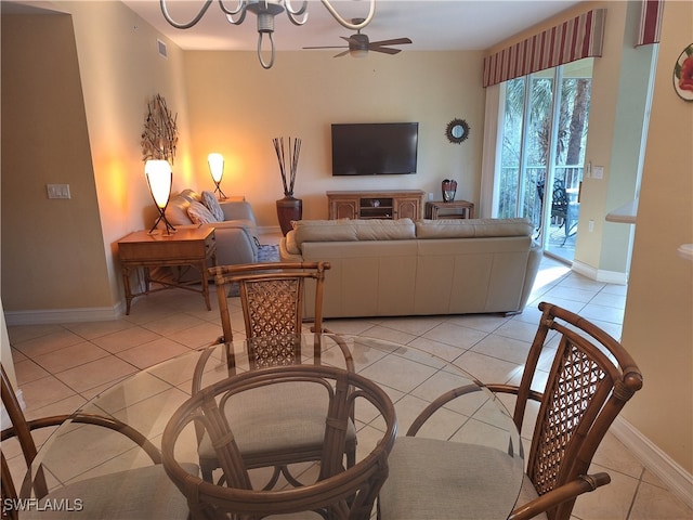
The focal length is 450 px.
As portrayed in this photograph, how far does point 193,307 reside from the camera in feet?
12.8

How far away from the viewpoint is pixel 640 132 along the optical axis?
13.5 ft

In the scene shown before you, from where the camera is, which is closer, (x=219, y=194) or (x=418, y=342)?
(x=418, y=342)

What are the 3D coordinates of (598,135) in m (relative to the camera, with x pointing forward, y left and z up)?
(4.36, -2.46, 1.21)

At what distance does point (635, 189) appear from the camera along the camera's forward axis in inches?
167

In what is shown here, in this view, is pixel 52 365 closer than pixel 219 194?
Yes

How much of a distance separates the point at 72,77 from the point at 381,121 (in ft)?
14.7

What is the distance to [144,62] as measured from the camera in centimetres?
467

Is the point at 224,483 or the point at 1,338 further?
the point at 1,338

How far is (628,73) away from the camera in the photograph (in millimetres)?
4008

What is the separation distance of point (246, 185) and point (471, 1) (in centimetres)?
396

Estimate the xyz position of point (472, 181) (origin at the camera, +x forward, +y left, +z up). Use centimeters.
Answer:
(715, -202, 126)

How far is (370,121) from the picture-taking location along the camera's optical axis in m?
6.82

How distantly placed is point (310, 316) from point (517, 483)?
7.92 feet

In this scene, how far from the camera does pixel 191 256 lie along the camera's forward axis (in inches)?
145

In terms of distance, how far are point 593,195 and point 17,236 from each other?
5.15 meters

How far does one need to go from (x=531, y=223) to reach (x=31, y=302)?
394 centimetres

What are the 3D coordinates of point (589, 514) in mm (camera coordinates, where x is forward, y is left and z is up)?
(1662, -905, -945)

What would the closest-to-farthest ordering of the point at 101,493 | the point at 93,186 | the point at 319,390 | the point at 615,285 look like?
1. the point at 101,493
2. the point at 319,390
3. the point at 93,186
4. the point at 615,285

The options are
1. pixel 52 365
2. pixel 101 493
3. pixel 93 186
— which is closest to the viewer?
pixel 101 493

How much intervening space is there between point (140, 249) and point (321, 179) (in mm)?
3764

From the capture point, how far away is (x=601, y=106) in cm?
430

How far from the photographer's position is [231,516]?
1139mm
